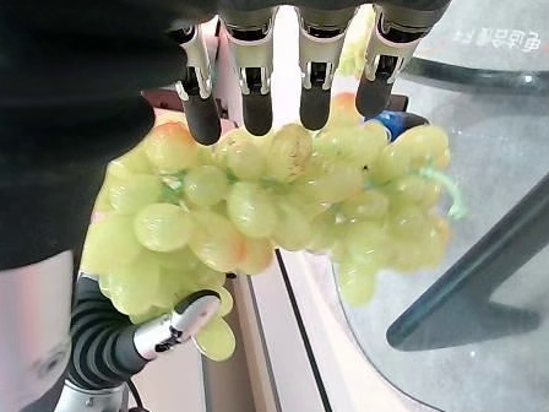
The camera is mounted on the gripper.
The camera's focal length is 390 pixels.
Give me the range from the camera to the surface at [522, 102]. Roughly is fine.
=> around 53 cm
Identify the one closer to the camera: the surface at [174, 130] or the surface at [495, 204].
=> the surface at [174, 130]
How much deeper does the surface at [335, 193] sit in the image than the surface at [250, 0]? Roughly is fine.
=> around 9 cm
i need the depth for the surface at [195, 172]
Roughly is fine.
=> around 17 cm
Estimate depth: the surface at [18, 377]. Roughly is fine.
=> around 9 cm
